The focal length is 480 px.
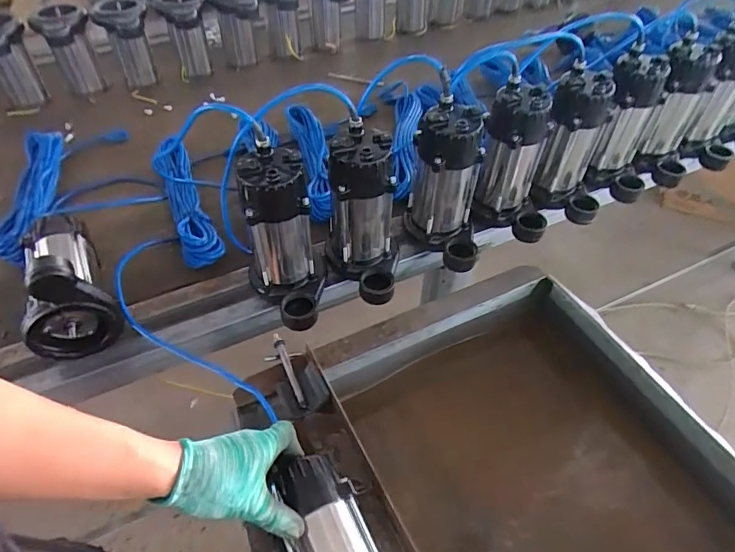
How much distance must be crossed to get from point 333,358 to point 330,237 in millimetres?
226

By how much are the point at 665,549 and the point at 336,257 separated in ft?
2.14

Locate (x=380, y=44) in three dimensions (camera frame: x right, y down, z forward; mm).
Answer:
(38, -653, 1364)

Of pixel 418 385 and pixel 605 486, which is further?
pixel 418 385

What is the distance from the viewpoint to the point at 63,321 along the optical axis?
0.66 metres

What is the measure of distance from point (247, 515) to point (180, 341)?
36.4 centimetres

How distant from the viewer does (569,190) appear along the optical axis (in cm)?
93.0

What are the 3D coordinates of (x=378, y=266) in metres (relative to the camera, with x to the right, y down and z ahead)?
(0.019, -0.016, 0.804)

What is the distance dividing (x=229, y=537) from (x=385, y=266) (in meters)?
0.93

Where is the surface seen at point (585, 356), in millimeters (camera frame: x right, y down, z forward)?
(397, 147, 882)

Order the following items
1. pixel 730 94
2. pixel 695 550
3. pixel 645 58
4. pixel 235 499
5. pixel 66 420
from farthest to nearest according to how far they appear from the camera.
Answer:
pixel 730 94
pixel 645 58
pixel 695 550
pixel 235 499
pixel 66 420

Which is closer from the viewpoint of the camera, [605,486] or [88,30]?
[605,486]

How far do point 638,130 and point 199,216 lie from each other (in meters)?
0.84

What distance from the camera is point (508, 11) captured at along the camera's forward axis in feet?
5.35

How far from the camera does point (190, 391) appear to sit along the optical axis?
1.15 meters

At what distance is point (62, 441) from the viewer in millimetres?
382

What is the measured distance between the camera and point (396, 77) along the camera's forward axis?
114.3cm

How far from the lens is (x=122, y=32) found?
1192 mm

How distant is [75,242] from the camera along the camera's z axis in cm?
78.3

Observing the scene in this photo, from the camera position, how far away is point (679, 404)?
694 mm

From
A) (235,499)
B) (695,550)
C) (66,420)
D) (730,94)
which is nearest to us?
(66,420)

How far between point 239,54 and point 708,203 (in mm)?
2092

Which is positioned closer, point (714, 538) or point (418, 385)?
point (714, 538)
